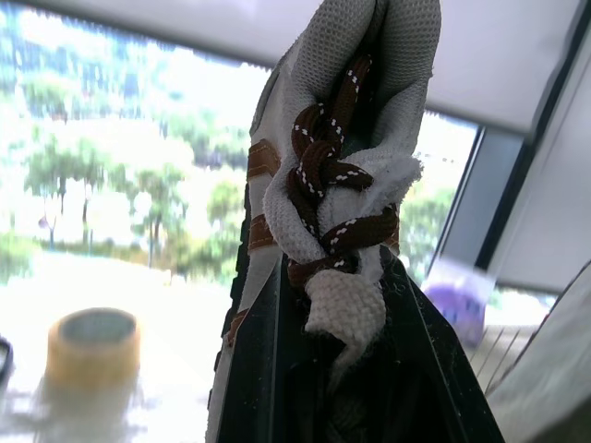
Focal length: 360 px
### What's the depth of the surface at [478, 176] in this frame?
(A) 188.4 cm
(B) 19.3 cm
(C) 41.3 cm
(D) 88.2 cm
D

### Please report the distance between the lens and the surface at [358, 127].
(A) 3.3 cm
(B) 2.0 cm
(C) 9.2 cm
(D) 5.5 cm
C

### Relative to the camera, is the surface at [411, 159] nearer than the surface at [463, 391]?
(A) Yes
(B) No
B

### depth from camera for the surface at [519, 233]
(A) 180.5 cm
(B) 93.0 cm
B

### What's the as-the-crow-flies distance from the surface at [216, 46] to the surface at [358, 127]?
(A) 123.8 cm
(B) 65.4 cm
B

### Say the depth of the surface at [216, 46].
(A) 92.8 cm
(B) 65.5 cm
B

